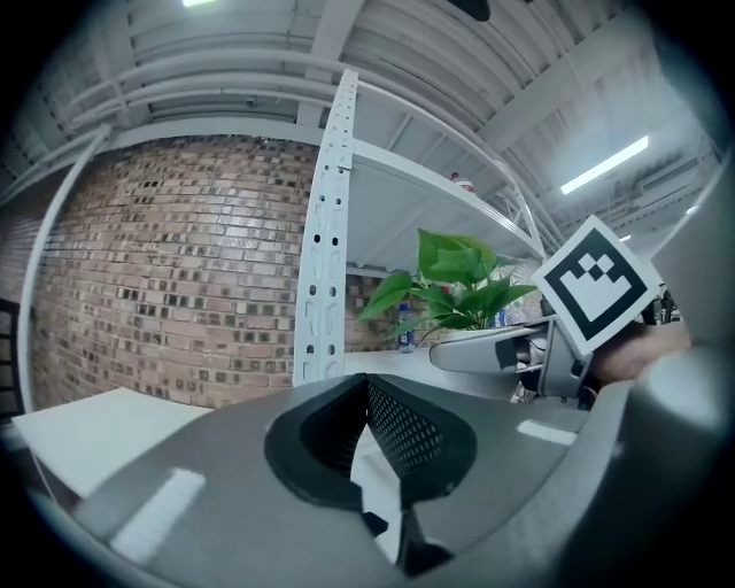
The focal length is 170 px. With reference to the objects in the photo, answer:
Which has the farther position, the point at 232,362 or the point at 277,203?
the point at 277,203

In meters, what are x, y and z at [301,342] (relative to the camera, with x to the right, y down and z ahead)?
(-0.064, 0.049, 0.156)

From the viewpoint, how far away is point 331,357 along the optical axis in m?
0.16

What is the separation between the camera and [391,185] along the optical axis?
1.157ft

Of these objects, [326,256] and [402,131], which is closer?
[326,256]

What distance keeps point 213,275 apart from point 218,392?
1.662 ft

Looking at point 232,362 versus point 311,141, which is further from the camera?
point 311,141

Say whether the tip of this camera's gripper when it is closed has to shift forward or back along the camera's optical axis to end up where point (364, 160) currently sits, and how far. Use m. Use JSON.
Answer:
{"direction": "forward", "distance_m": 0.141}

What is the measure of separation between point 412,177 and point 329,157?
6.25 inches

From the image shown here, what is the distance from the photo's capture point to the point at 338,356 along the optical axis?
0.545 feet

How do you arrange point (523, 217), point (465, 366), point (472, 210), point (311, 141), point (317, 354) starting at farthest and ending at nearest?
point (311, 141) → point (523, 217) → point (472, 210) → point (317, 354) → point (465, 366)

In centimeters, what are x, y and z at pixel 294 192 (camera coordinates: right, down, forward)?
(-41.3, -55.8, 85.3)

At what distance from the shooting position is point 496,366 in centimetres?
10.8

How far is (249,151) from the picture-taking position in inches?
30.94

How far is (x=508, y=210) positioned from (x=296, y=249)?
2.54m

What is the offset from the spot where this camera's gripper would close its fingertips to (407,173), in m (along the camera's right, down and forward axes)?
(0.063, -0.270, 0.169)

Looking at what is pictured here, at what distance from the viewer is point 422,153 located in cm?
63.7

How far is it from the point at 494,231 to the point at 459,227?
0.14 m

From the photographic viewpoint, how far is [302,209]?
85.1cm

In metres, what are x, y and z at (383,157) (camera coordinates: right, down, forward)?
(0.026, -0.237, 0.262)

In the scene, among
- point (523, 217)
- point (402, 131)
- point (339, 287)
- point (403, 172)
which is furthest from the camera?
point (523, 217)

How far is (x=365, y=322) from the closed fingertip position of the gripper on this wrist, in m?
0.75

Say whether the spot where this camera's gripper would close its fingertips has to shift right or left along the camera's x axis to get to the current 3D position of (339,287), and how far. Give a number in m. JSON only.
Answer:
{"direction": "left", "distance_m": 0.039}

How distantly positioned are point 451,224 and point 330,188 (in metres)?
0.43

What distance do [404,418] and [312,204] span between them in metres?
0.22

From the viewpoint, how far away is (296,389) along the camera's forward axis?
0.266 feet

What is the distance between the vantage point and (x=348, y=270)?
818 mm
